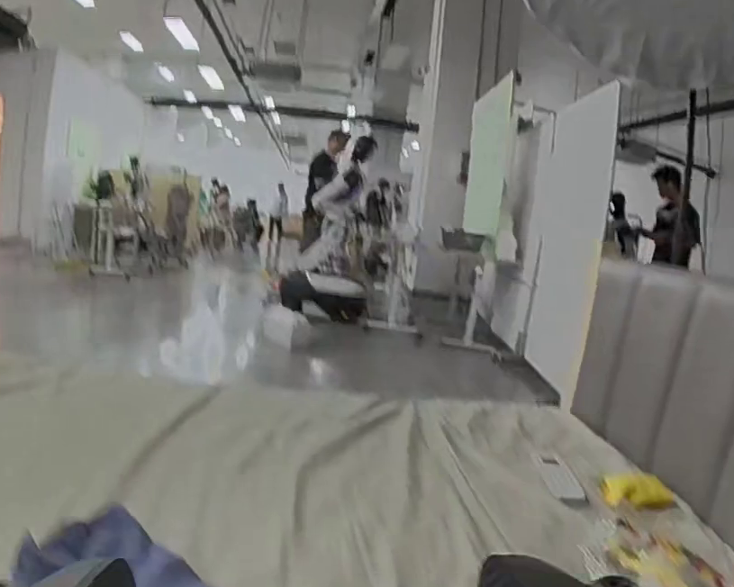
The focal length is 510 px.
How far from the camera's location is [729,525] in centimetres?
55.8

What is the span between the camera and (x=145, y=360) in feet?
8.632

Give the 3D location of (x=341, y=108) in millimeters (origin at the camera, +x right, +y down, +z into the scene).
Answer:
(-353, -2935, 7797)

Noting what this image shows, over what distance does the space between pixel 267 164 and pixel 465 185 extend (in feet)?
10.633

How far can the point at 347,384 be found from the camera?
267.2 cm

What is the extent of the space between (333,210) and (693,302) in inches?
140.40

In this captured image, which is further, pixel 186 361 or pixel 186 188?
pixel 186 188

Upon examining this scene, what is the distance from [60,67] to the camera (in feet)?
19.613

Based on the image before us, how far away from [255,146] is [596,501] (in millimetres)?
7553

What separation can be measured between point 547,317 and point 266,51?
6454 millimetres

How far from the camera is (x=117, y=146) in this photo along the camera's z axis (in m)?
7.135

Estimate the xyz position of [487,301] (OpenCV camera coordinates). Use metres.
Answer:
(1.087, 0.058, 4.538)

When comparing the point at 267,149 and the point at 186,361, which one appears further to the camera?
the point at 267,149

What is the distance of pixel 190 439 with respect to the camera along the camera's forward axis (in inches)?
27.94

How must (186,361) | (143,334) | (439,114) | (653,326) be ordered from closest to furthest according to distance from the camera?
(653,326) < (186,361) < (143,334) < (439,114)

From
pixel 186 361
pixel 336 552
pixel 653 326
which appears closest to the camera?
pixel 336 552

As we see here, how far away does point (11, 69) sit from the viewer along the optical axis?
571.1cm

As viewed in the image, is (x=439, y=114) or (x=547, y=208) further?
(x=439, y=114)

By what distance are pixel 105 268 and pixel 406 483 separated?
5.205 meters

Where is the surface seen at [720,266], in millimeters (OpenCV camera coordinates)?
(5799, -560, 7159)

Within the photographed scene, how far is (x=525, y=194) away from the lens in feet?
12.679

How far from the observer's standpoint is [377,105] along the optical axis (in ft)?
24.147

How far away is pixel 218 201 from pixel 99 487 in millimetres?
6790
